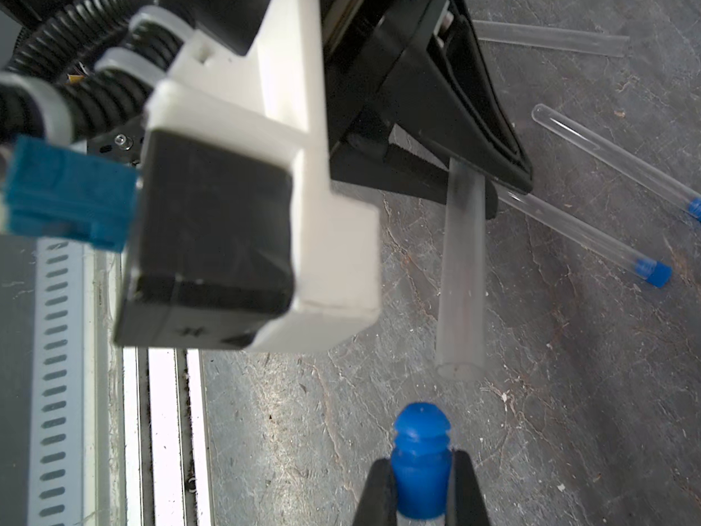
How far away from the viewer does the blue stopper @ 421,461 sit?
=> Around 8.9 cm
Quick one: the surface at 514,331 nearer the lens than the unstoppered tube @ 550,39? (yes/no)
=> Yes
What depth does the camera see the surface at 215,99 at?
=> Around 7.0 cm
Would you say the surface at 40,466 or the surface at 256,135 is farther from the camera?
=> The surface at 40,466
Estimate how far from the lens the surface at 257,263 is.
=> Around 6.6 cm
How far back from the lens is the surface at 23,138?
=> Around 7.5 cm
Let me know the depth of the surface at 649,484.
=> Around 22.1 cm
